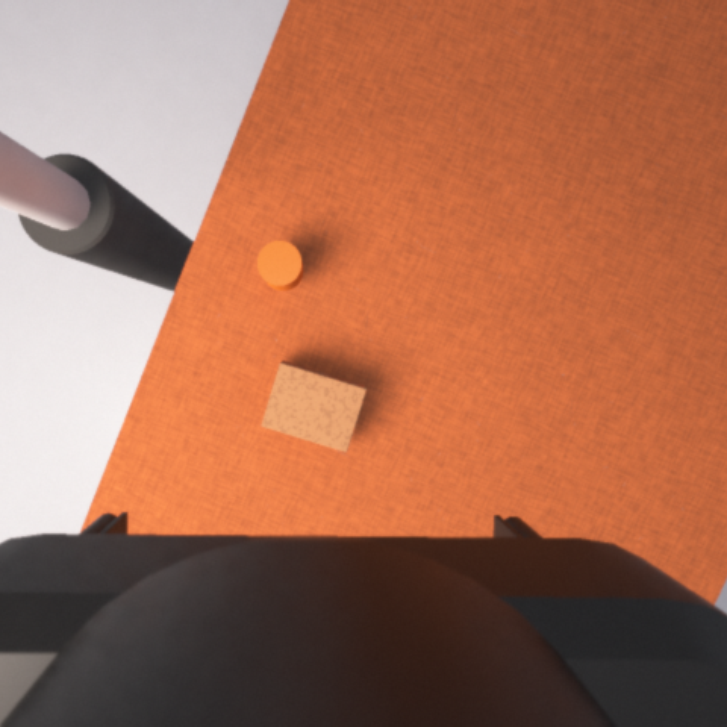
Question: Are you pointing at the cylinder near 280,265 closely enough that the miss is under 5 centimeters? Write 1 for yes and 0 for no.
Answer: 0

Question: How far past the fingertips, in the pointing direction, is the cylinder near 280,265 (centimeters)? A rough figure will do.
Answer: About 26 centimeters

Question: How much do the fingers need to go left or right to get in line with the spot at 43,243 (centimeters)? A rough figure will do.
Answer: Left: 24 centimeters

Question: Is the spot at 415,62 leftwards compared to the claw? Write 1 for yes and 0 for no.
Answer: 0

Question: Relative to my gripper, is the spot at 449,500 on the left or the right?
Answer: Right

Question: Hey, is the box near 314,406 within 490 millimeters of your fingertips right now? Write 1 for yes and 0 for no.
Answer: 1

